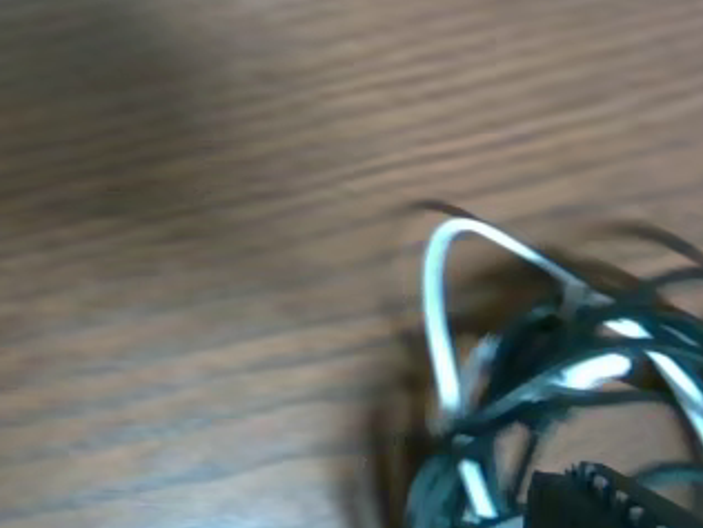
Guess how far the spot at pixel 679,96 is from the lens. 27.3 centimetres
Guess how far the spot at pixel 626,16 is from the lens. 27.0 centimetres
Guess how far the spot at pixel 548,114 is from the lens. 25.4 centimetres
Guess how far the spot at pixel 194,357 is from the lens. 20.3 centimetres
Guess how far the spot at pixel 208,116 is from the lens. 21.3 centimetres
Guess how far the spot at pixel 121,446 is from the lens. 19.3 centimetres
